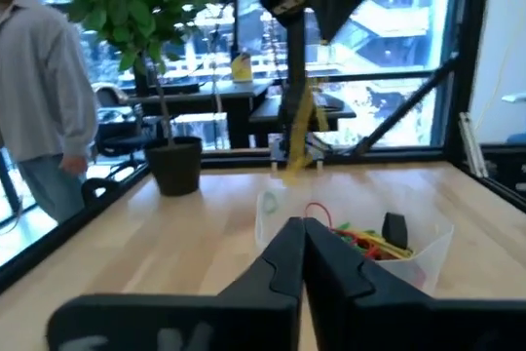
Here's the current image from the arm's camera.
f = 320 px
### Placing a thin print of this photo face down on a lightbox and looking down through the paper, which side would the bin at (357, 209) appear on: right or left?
left

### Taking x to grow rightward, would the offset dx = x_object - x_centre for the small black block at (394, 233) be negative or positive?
positive

